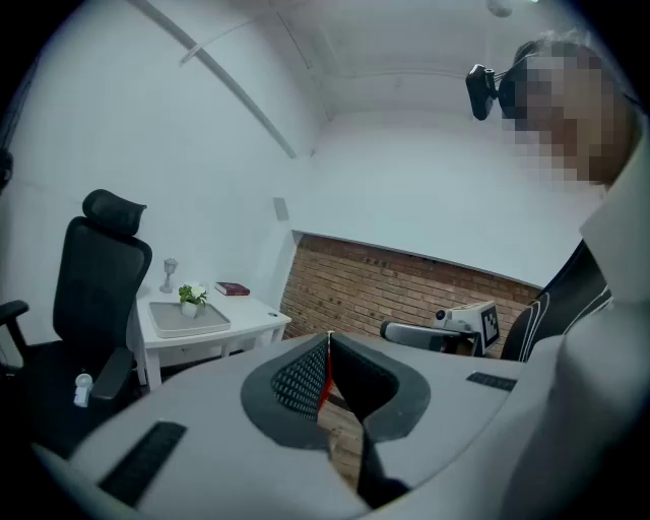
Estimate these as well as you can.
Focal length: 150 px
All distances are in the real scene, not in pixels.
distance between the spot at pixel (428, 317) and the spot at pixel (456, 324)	101.9 cm
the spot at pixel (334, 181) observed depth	133.7 cm
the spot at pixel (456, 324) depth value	18.0 cm
